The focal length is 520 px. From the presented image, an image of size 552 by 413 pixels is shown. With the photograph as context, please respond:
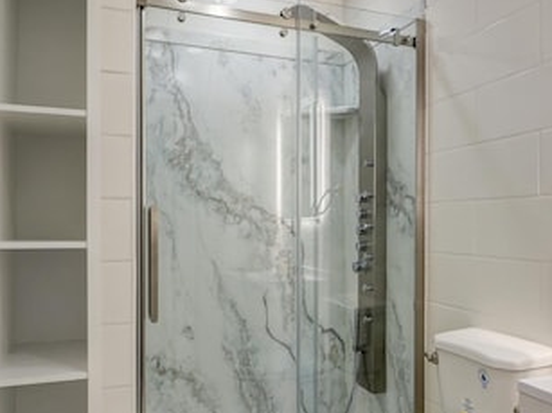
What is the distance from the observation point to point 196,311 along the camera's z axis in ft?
7.86

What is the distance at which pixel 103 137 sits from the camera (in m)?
1.68

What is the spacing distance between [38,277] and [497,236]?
163cm

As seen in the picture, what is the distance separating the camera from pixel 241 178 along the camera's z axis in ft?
8.00

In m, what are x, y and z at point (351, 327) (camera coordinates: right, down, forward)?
(0.33, 0.53, 2.22)

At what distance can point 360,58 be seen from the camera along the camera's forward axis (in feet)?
7.38

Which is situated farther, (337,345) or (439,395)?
(337,345)

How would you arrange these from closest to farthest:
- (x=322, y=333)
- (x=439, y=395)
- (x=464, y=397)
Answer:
(x=464, y=397) → (x=439, y=395) → (x=322, y=333)

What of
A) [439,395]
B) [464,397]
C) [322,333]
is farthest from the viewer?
[322,333]

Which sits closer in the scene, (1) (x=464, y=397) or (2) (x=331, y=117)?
(1) (x=464, y=397)

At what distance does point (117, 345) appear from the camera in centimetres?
165

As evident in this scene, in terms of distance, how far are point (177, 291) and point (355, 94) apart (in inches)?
46.3

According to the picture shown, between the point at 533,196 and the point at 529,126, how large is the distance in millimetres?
215

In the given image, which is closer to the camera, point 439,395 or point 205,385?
point 439,395

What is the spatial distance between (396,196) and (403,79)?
491 mm

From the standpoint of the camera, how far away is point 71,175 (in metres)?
2.00

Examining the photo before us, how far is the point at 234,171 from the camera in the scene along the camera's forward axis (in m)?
2.43

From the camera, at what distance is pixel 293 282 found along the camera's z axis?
92.7 inches

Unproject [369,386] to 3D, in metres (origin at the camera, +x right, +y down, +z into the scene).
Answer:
(0.41, 0.79, 2.19)

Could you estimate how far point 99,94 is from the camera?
65.5 inches

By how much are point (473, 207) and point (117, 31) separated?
132 cm

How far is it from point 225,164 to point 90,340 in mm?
1062

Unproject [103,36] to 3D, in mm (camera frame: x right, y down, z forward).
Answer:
(-534, -528, 1697)
